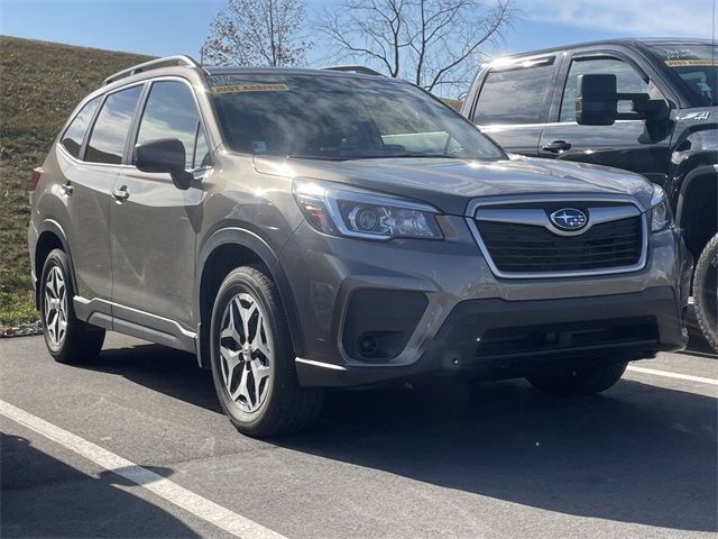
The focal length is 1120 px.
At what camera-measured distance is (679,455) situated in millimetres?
4895

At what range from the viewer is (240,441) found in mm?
5191

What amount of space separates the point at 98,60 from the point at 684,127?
29.6 metres

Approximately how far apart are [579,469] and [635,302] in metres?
0.81

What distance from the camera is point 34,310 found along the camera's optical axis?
35.1ft

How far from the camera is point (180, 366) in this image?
24.2 ft

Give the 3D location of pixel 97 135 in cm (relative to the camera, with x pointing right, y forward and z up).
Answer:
(-168, 718, 86)

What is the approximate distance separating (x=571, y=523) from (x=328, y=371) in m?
1.25

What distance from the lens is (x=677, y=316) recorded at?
516 cm

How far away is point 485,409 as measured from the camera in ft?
19.2

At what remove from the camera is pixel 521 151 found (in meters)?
8.41

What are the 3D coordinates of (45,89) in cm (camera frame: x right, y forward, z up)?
(-799, 2861, 459)

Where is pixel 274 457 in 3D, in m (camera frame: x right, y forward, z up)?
(-0.37, 4.91, -0.82)

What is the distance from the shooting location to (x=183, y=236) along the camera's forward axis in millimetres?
5691

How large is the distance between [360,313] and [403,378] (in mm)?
327

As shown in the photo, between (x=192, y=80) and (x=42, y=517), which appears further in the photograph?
(x=192, y=80)

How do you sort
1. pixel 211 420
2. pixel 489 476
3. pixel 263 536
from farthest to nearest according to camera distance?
1. pixel 211 420
2. pixel 489 476
3. pixel 263 536

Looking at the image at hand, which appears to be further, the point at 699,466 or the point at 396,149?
the point at 396,149

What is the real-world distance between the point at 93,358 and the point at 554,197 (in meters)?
3.79

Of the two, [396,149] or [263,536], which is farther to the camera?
[396,149]

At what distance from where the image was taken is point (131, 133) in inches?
263

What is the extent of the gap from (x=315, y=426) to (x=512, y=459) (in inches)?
38.5

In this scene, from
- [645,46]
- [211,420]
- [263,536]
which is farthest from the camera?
[645,46]
